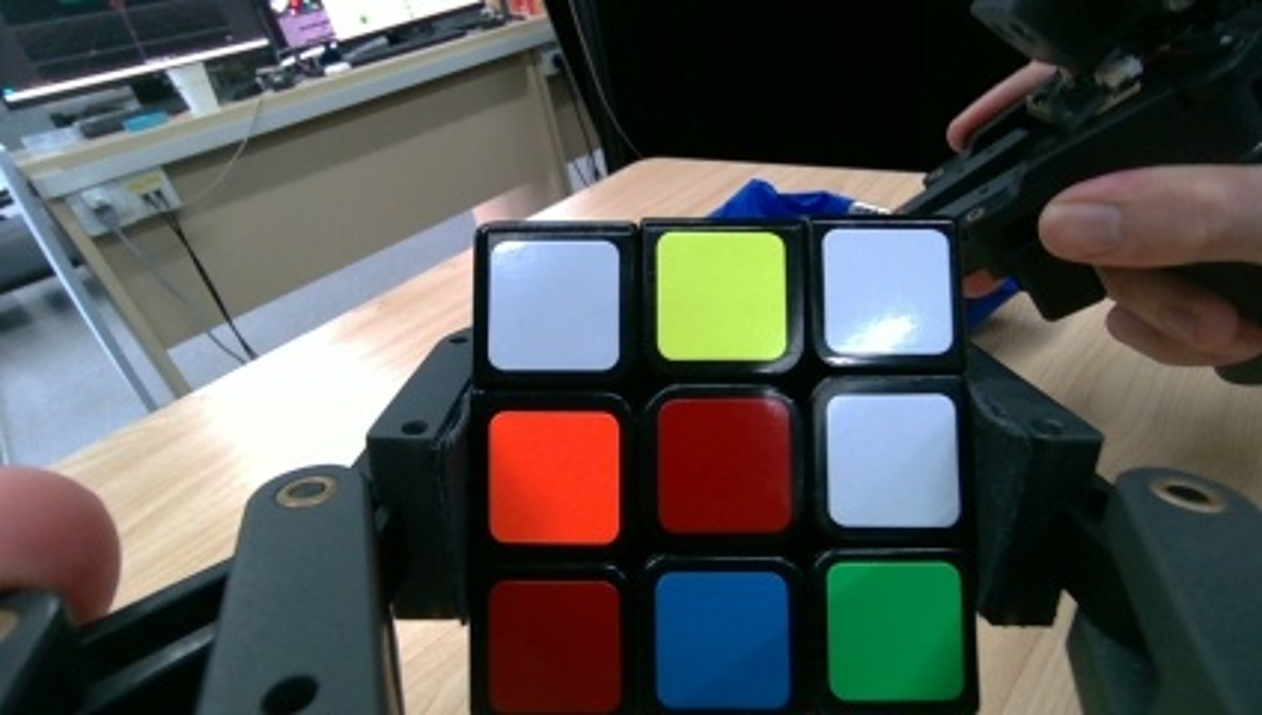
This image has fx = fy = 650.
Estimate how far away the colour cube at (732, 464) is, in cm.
8.2
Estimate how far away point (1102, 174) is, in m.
0.17
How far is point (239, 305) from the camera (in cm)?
145.0
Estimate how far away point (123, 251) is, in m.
1.28
